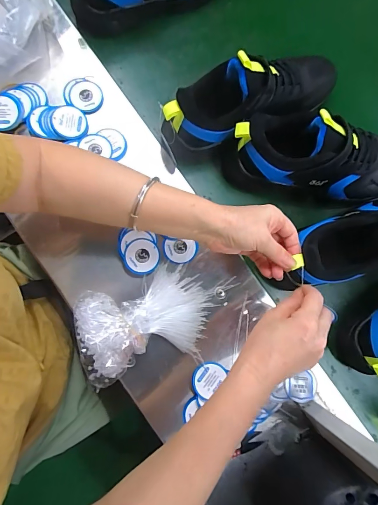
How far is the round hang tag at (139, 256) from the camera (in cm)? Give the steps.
Edges: (141, 238), (141, 275)
Actual size ~ 5.2 cm
Size in pixels = 275 - 238 = 37 px
Focal length ~ 320 px
Distance from the camera = focal length * actual size / size in pixels = 320 * 5.2 / 37 = 45.0 cm
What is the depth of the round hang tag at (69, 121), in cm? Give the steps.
Edges: (50, 123), (88, 123)
Actual size ~ 5.4 cm
Size in pixels = 88 - 50 = 38 px
Distance from the camera = focal length * actual size / size in pixels = 320 * 5.4 / 38 = 45.5 cm
